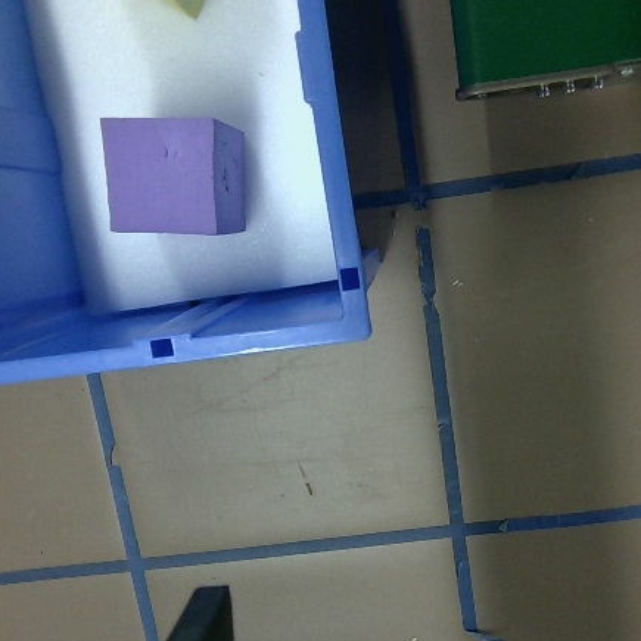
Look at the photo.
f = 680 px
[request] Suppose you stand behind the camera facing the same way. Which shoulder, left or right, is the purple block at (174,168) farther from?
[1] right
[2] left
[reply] [1]
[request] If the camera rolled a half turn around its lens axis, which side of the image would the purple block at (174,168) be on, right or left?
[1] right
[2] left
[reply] [1]
